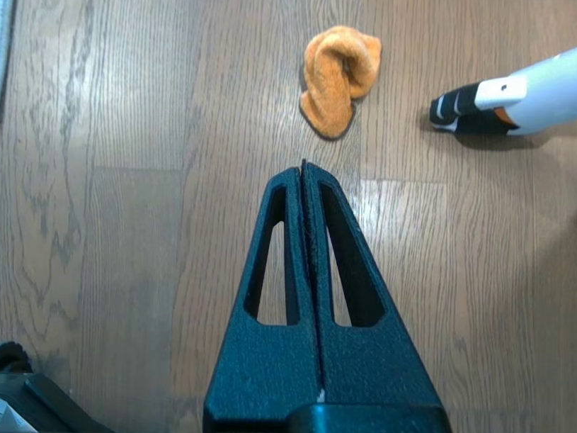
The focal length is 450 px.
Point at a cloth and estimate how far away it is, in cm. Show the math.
Location: (339, 81)
Opposite edges: (315, 130), (354, 29)
Apparent span = √((354 − 315)² + (130 − 29)²) = 108 px
Actual span ≈ 14.7 cm
Depth = focal length × actual span ÷ apparent span = 450 × 14.7 ÷ 108 = 61.2 cm
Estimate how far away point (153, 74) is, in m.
0.665
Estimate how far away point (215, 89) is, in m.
0.663
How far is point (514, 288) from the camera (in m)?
0.630
